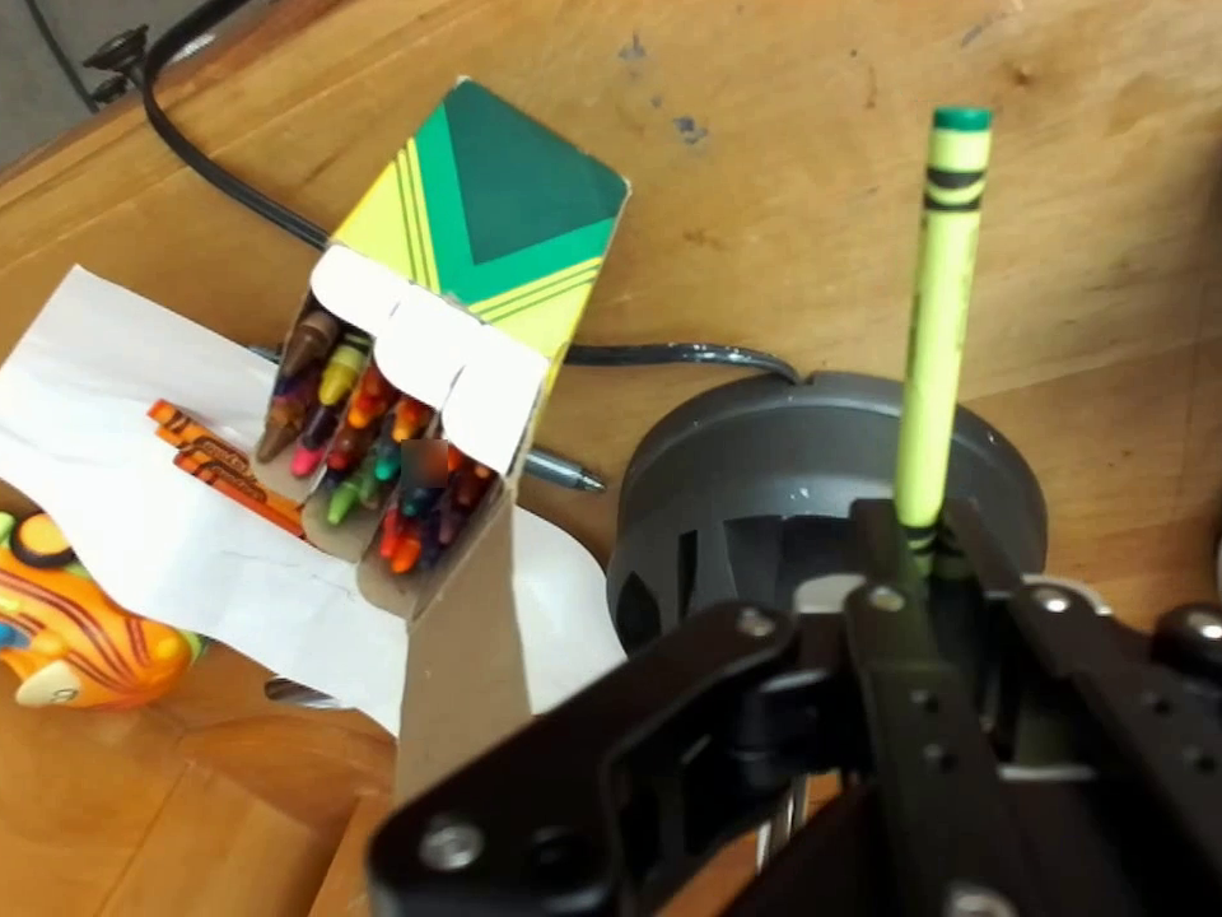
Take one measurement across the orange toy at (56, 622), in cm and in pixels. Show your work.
Real size ≈ 6.8 cm
Edge pixels: (20, 704), (82, 566)
Size in the image = √((82 − 20)² + (704 − 566)²) = 151 px
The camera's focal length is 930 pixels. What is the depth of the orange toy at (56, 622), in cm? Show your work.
Depth = focal length × real size / size in the image = 930 × 6.8 / 151 = 41.9 cm
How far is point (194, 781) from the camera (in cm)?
60.5
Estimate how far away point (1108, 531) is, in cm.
36.3
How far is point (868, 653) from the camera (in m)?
0.112
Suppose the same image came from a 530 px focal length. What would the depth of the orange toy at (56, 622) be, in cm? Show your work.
Depth = focal length × real size / size in the image = 530 × 6.8 / 151 = 23.9 cm
